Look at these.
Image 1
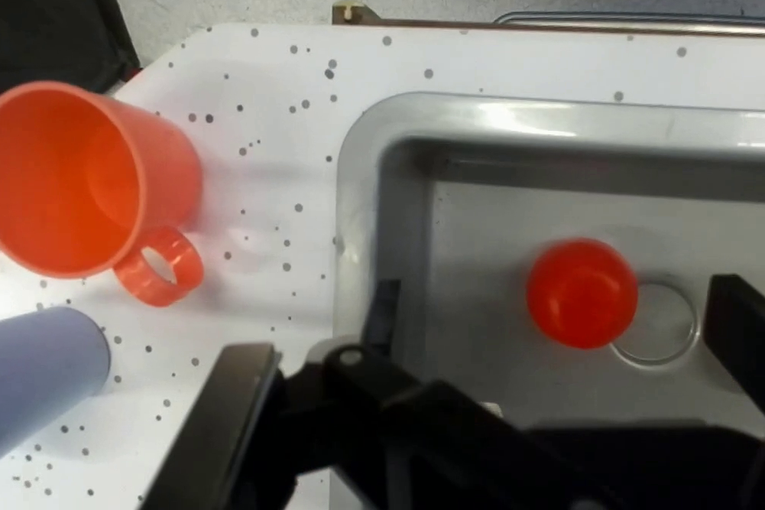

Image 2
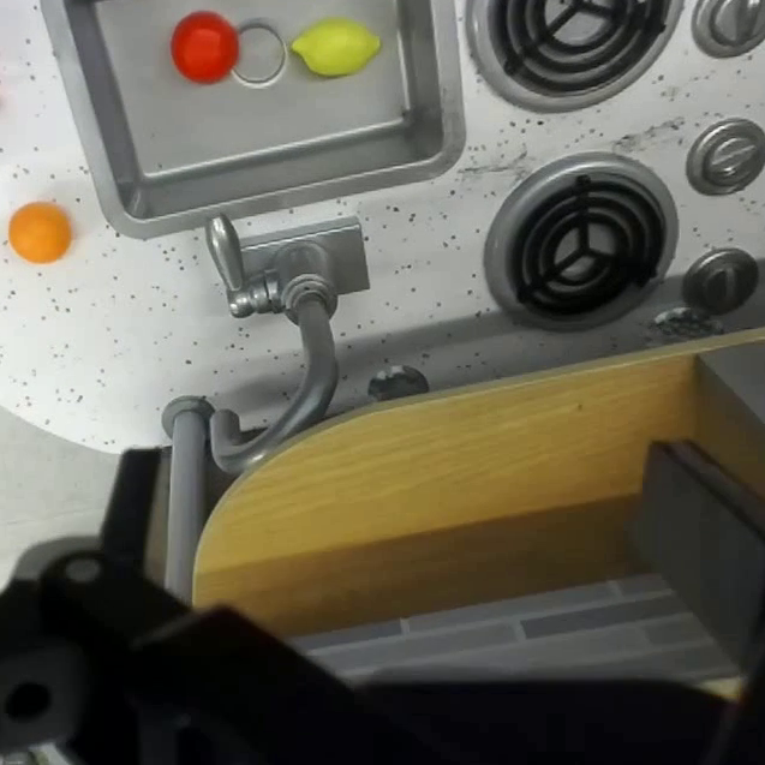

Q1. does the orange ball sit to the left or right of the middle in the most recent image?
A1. left

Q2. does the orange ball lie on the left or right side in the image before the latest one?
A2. right

